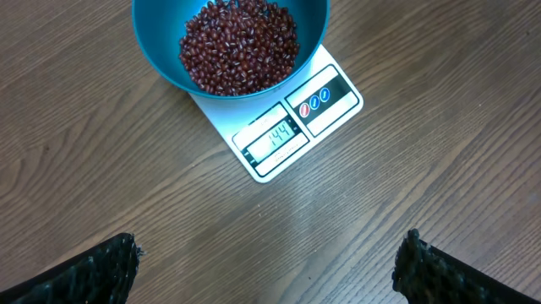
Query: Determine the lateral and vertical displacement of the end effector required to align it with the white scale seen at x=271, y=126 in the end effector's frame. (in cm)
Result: 0.1 cm to the right, then 3.4 cm down
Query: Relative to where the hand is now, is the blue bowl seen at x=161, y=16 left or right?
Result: left
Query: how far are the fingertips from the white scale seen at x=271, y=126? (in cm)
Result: 21.6 cm
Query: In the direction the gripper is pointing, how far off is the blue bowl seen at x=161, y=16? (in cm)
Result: 22.1 cm
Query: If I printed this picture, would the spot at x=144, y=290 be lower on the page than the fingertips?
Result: yes
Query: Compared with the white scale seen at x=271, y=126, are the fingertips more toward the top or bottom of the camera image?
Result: bottom
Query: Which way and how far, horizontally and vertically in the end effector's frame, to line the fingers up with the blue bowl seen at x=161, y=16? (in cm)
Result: 10.6 cm to the left, then 7.5 cm up
